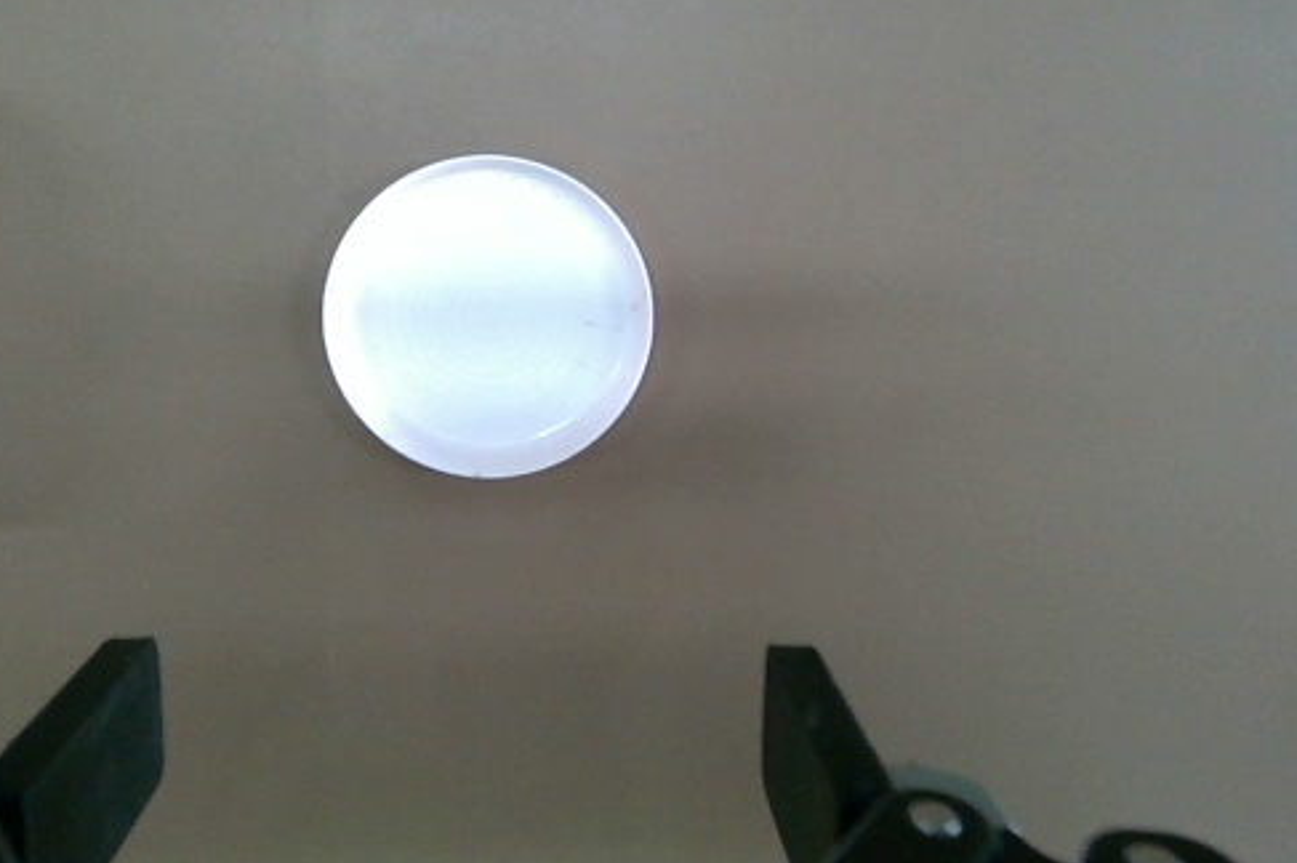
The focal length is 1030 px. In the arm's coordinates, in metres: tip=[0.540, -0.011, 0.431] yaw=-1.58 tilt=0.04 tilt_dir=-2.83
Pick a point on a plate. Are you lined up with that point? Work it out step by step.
Plate: at (486, 296)
Where the gripper would land: (506, 284)
Offset right in the image ≈ -0.012 m
Offset up in the image ≈ -0.007 m
Image right, in the arm's axes = (cos(yaw), sin(yaw)) = (cos(-1.58), sin(-1.58)) = (-0.009, -1.000)
Image up, in the arm's axes = (-sin(yaw), cos(yaw)) = (1.000, -0.009)
Move = offset right * image right + offset up * image up = -0.012 * (-0.009, -1.000) + (-0.007) * (1.000, -0.009) = (-0.007, 0.012) m
Goal = tip + move = (0.540, -0.011) + (-0.007, 0.012) = (0.533, 0.001) m
Length of the move = sqrt((-0.007)^2 + 0.012^2) = 0.014 m
Lined up (within 0.02 m)? 0.014 < 0.02, so yes
